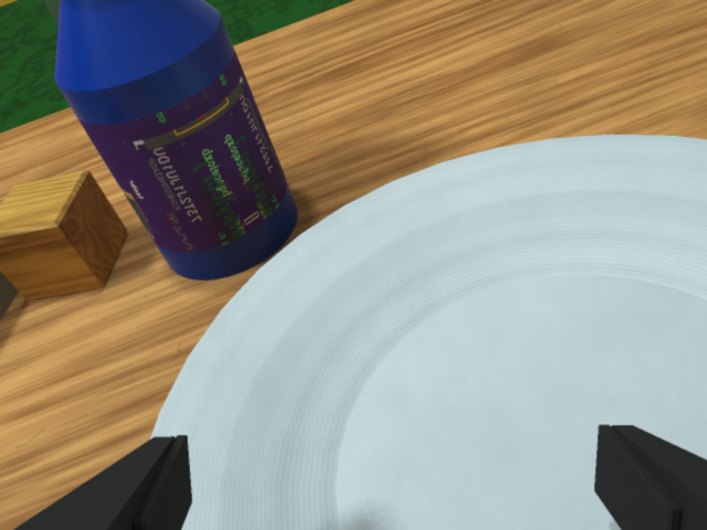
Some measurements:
Q1. Which is further off, the plate located at (x=458, y=346) or the block located at (x=59, y=235)? Tell me briefly.
A1. Farther: the block

Q2. Is the surface at (x=677, y=11) more than 74 centimetres from where the picture was taken?
A2. no

Q3. 9 centimetres — is the surface at (x=329, y=415) closer than that to the camera?
A3. no

Q4. Looking at this photo, what's the depth of the surface at (x=366, y=462)? Tell me briefly.
A4. Its depth is about 16.9 centimetres.

Q5. camera to the surface at (x=287, y=451) longer than camera to the bottle located at (x=177, y=129)?
A5. no

Q6. Now find how far the block located at (x=59, y=235) is from the plate located at (x=458, y=346). Tell me briefly.
A6. Somewhere around 15.3 centimetres.

Q7. what is distance of the surface at (x=222, y=474) to the camera
Tell me briefly.
A7. The surface at (x=222, y=474) sits about 16.4 centimetres away.

